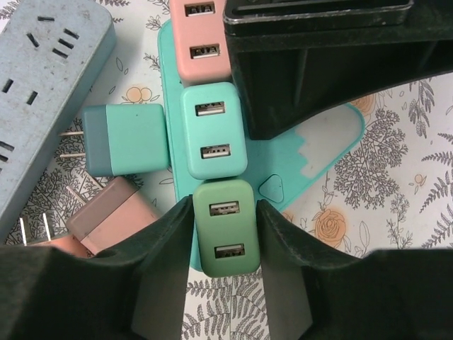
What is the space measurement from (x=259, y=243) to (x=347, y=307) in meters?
0.08

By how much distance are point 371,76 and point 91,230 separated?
0.16 meters

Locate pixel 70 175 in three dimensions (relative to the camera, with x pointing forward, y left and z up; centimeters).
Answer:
(17.7, 10.1, -0.4)

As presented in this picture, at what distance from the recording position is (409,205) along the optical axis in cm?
22.8

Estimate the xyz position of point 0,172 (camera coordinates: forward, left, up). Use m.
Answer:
(0.145, 0.119, -0.002)

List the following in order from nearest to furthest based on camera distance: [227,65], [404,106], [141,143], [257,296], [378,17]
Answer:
[378,17], [227,65], [141,143], [257,296], [404,106]

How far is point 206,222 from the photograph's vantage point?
0.12 m

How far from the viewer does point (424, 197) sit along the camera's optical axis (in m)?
0.23

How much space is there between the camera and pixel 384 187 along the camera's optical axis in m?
0.22

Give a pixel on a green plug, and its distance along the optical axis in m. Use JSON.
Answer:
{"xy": [225, 226], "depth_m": 0.117}

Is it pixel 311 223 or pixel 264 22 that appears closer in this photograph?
pixel 264 22

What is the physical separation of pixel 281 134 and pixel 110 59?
0.406ft

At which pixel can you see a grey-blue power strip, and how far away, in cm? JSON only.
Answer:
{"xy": [42, 85], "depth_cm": 15.0}

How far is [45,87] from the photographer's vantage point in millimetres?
150

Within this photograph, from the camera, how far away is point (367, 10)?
72mm

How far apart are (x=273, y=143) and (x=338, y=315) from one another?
0.12 metres

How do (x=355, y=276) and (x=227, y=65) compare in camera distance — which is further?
(x=227, y=65)

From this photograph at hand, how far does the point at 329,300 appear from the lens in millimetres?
50

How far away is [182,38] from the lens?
0.382 ft
